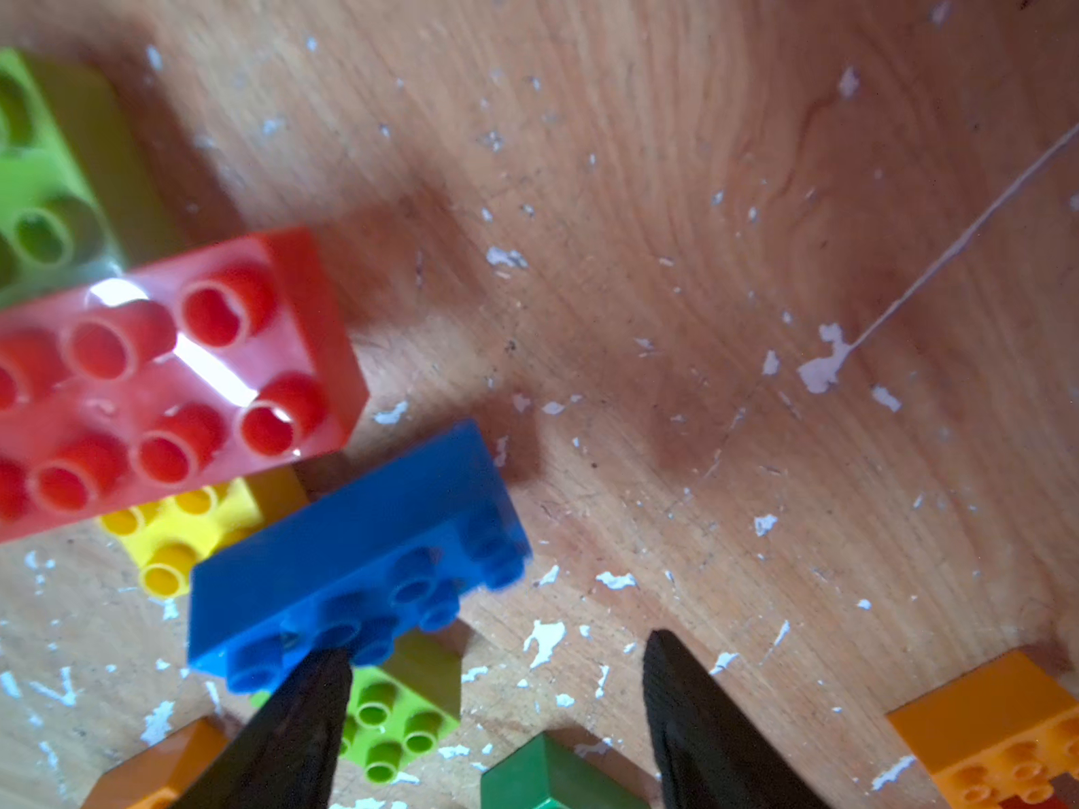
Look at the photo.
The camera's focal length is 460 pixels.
[request] If the image were rotated 90 degrees clockwise, would the lime brick located at (3, 165) be above or below the blue lego brick located at (360, 570)?
[reply] Above
[request] If this photo were turned upside down, would the blue lego brick located at (360, 570) show up to the left or right of the lime brick located at (3, 165)?
[reply] Left
